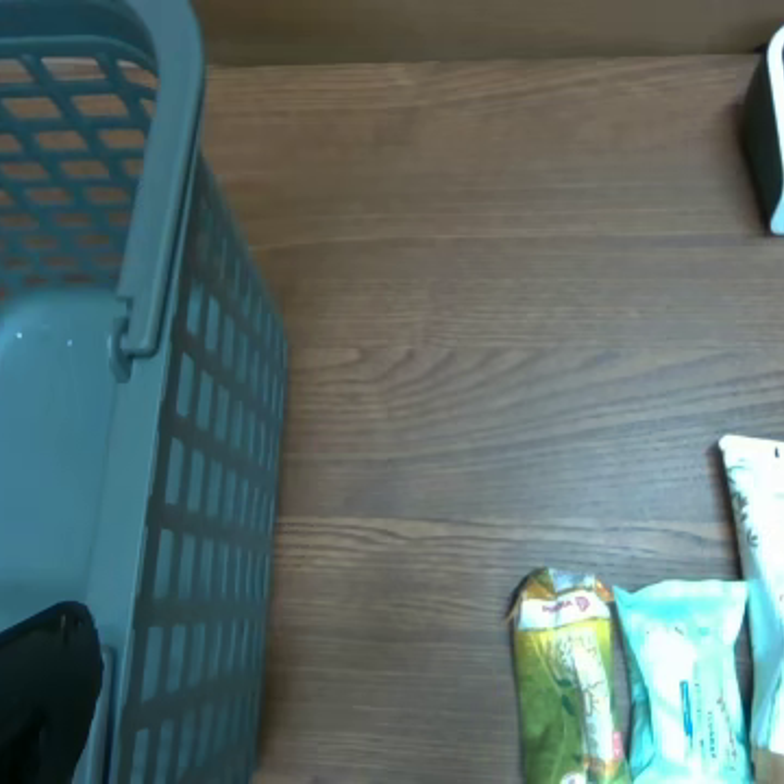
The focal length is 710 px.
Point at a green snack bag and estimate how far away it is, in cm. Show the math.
Position in the image: (560, 613)
Edge pixels: (516, 682), (611, 673)
Size in pixels = sqrt((611 - 516)^2 + (682 - 673)^2) = 95 px
True size: about 5.9 cm
Distance from the camera = focal length * true size / size in pixels = 710 * 5.9 / 95 = 44.1 cm
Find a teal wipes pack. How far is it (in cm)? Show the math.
Position in the image: (682, 617)
Edge pixels: (630, 684), (737, 681)
Size in pixels = sqrt((737 - 630)^2 + (684 - 681)^2) = 107 px
True size: about 6.2 cm
Distance from the camera = focal length * true size / size in pixels = 710 * 6.2 / 107 = 41.1 cm
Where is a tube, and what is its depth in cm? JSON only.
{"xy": [778, 471], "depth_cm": 45.3}
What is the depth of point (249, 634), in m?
0.407
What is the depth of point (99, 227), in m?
0.440
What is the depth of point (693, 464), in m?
0.480
